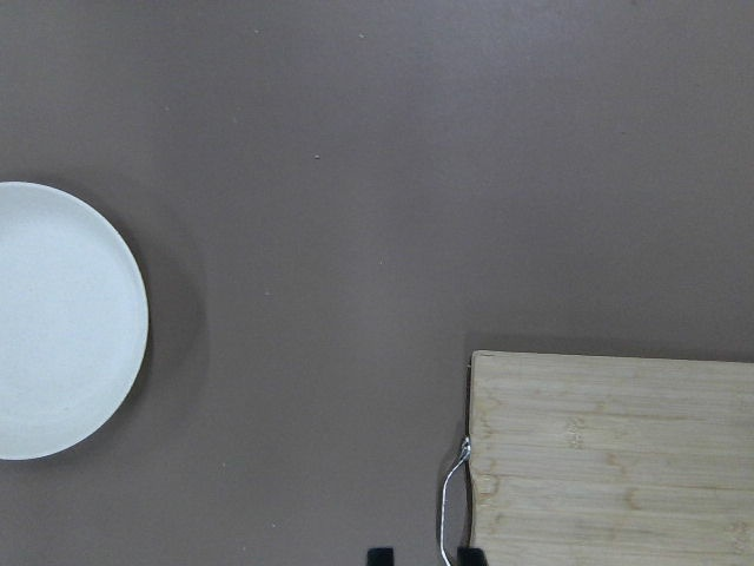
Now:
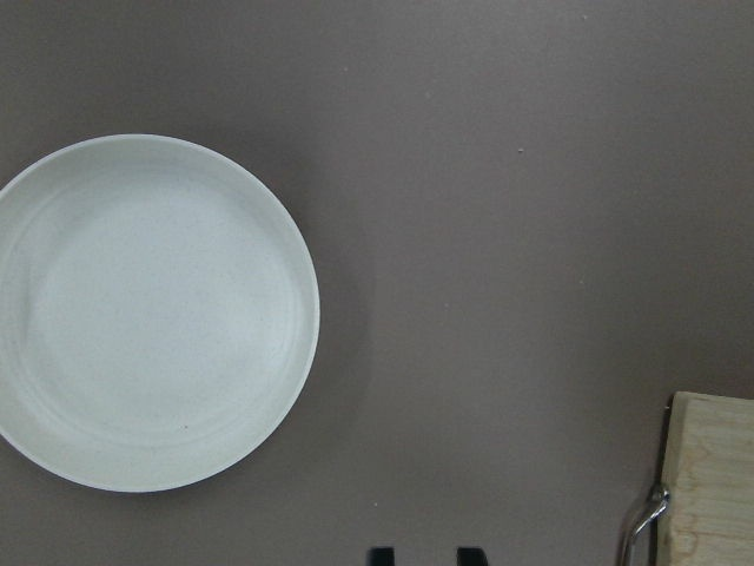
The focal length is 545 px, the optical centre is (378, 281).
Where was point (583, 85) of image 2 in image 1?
[365, 94]
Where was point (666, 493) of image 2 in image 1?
[467, 441]
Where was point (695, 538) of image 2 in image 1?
[496, 479]
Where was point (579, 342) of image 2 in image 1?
[383, 315]
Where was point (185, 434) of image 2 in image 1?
[65, 414]
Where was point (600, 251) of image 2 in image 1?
[394, 235]
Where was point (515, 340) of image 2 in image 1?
[327, 318]
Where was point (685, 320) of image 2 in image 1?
[477, 287]
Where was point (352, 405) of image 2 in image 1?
[197, 382]
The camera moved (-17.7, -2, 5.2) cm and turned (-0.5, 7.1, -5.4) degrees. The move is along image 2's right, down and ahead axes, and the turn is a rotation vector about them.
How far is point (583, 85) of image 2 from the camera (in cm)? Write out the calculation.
Same point in image 1: (365, 94)
Lens distortion: small
Without the rotation = (365, 94) rotated by (0.5, -7.1, 5.4) degrees = (315, 83)
Parallax in x = 315 − 583 = -268 px
Pixels from centre = 315 − 378 = -63 px
Depth = (focal length × move right − pixels from centre × move ahead) ÷ parallax = (545 × (-17.7) − (-63) × 5.2) ÷ (-268) = (-9646.5 − (-327.6)) ÷ (-268) = -9318.9 ÷ (-268) = 34.8 cm
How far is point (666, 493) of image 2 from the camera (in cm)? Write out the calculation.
Same point in image 1: (467, 441)
Lens distortion: small
Without the rotation = (467, 441) rotated by (0.5, -7.1, 5.4) degrees = (384, 439)
Parallax in x = 384 − 666 = -282 px
Pixels from centre = 384 − 378 = 6 px
Depth = (focal length × move right − pixels from centre × move ahead) ÷ parallax = (545 × (-17.7) − 6 × 5.2) ÷ (-282) = (-9646.5 − 31.2) ÷ (-282) = -9677.7 ÷ (-282) = 34.3 cm
